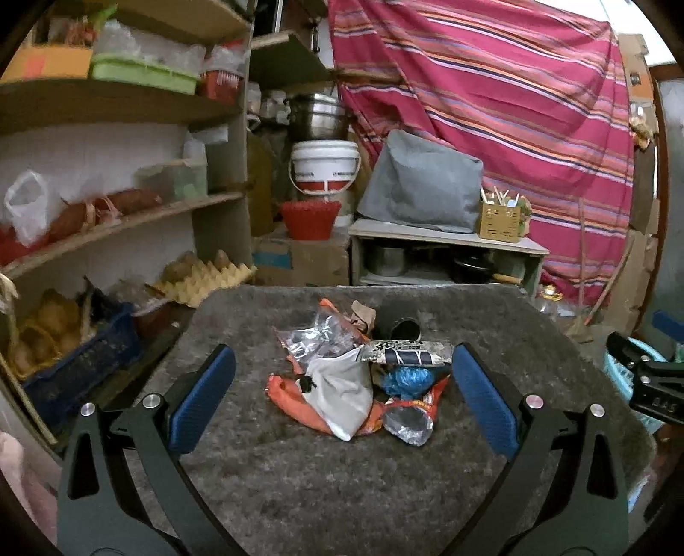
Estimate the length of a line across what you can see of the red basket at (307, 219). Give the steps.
Actual size: about 17.9 cm
Edge pixels: (284, 220), (334, 220)
Size in the image = 334 - 284 = 50 px
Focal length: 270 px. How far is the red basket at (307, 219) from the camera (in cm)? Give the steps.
Distance from the camera = focal length * actual size / size in the image = 270 * 17.9 / 50 = 96.7 cm
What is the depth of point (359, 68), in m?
1.034
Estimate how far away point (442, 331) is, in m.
0.434
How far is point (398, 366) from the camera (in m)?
0.259
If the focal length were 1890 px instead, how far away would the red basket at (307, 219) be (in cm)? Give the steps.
Distance from the camera = focal length * actual size / size in the image = 1890 * 17.9 / 50 = 676.6 cm
